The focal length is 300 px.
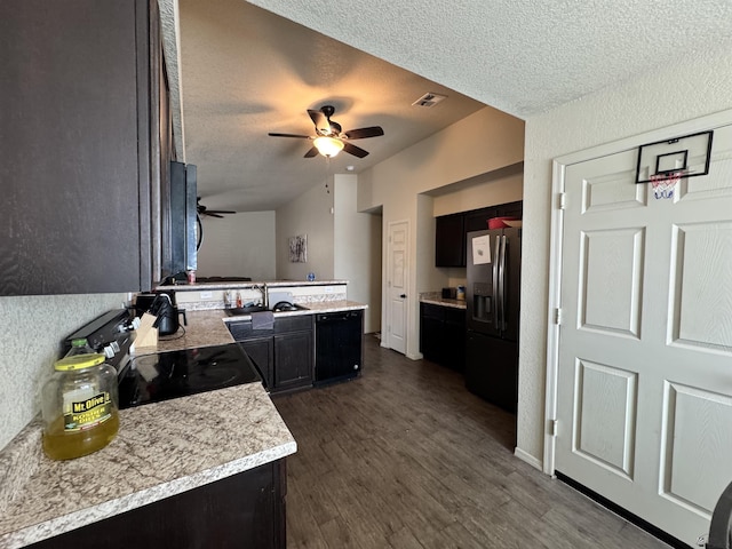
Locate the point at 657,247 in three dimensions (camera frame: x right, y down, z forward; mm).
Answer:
(1427, -132, 1491)

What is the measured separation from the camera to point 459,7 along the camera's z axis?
1.12m

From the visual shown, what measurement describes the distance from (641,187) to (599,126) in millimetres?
408

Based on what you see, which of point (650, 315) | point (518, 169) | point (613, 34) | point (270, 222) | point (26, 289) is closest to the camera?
point (26, 289)

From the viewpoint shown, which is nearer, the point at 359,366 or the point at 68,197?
the point at 68,197

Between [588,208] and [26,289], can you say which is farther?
[588,208]

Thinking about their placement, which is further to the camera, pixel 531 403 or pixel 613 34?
pixel 531 403

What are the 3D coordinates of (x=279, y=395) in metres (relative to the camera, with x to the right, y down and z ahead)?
(-0.87, 1.21, 3.06)

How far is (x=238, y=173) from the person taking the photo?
191 inches

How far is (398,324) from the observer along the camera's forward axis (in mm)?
4574

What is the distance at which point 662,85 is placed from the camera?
145 centimetres

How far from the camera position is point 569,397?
1854 mm

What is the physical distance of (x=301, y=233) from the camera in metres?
6.77

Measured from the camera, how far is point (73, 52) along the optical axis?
56 centimetres

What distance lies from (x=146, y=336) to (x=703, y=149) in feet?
9.62

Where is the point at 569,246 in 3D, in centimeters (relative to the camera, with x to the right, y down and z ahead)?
(122, -17, 183)

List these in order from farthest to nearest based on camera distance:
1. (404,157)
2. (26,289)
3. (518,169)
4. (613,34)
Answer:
(404,157) → (518,169) → (613,34) → (26,289)

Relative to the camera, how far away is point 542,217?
77.2 inches

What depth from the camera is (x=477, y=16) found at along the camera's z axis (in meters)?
1.16

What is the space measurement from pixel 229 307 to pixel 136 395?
221 cm

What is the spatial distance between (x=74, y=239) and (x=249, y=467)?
0.64 metres

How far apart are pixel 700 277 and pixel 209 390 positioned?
85.6 inches

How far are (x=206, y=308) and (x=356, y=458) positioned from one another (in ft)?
7.04
